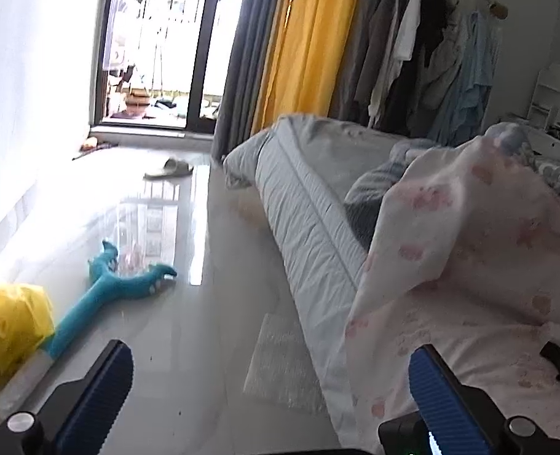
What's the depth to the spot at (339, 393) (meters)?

around 0.53 m

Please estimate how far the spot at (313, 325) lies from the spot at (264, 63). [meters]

around 1.51 m

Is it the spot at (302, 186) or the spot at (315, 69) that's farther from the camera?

the spot at (315, 69)

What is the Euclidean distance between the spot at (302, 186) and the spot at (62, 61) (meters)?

around 1.26 m

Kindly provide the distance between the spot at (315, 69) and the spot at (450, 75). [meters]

around 0.81 m

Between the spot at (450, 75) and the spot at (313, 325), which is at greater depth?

the spot at (450, 75)

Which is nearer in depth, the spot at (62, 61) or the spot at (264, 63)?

the spot at (62, 61)

